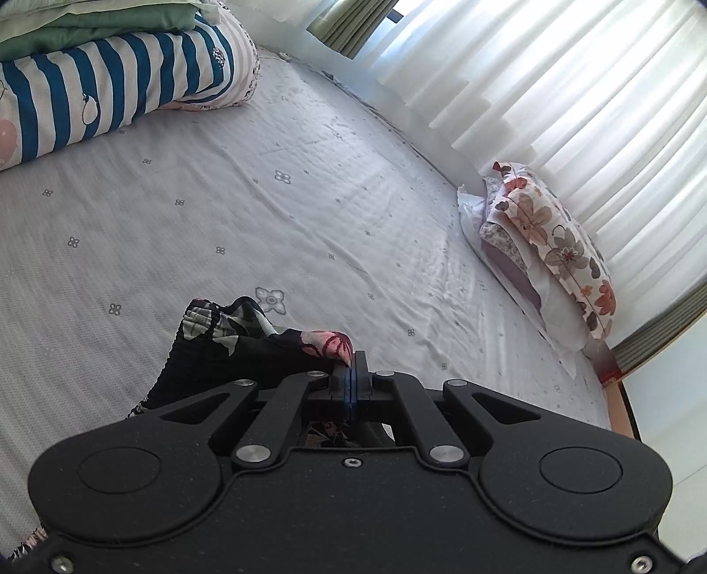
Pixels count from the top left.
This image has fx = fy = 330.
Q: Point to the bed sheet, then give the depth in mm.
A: (309, 212), 522 mm
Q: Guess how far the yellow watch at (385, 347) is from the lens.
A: not in this picture
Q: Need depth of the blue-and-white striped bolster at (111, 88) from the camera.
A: about 274 mm
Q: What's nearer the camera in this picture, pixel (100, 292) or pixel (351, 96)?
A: pixel (100, 292)
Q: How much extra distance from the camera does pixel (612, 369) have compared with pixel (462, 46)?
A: about 315 mm
